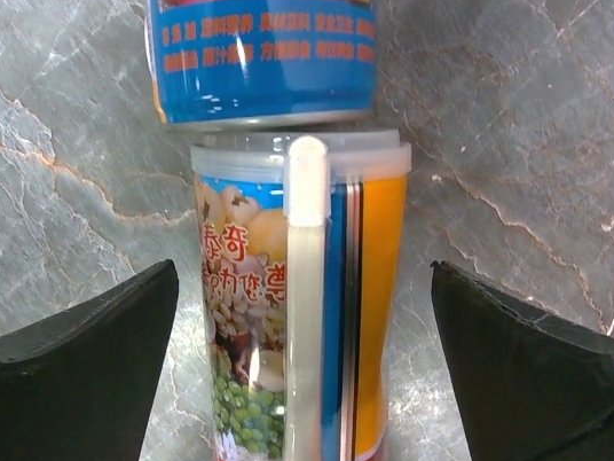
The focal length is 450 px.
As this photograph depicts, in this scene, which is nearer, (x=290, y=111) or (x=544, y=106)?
(x=290, y=111)

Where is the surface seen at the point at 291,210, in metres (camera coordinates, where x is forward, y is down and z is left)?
(0.105, -0.005, 0.004)

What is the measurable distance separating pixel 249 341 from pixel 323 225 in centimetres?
4.0

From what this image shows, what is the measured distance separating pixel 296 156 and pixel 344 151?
13 millimetres

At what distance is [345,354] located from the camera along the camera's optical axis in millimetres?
121

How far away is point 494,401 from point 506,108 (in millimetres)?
109

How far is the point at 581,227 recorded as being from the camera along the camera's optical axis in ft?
0.565

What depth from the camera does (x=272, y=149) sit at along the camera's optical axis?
0.107 metres

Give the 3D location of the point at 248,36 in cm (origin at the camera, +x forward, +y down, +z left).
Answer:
(10.1, -4.4, 1.3)

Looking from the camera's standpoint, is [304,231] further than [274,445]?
No

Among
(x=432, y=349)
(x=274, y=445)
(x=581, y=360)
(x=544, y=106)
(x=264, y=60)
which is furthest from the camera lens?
(x=432, y=349)

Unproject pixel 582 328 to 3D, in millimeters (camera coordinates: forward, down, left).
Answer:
(88, 19, -54)

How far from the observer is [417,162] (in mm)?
170

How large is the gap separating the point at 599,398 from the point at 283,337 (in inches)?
2.88

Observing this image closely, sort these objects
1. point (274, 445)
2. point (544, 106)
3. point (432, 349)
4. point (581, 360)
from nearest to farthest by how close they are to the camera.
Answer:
point (581, 360)
point (274, 445)
point (544, 106)
point (432, 349)

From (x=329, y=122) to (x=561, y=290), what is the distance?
0.129 m

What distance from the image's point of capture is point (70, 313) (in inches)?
3.80

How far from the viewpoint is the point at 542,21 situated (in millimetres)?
155

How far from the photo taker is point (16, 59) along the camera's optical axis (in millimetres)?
169

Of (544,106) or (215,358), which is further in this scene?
(544,106)

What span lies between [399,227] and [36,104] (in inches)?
5.81

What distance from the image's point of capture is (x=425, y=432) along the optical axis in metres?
0.199

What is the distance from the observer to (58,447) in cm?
7.9
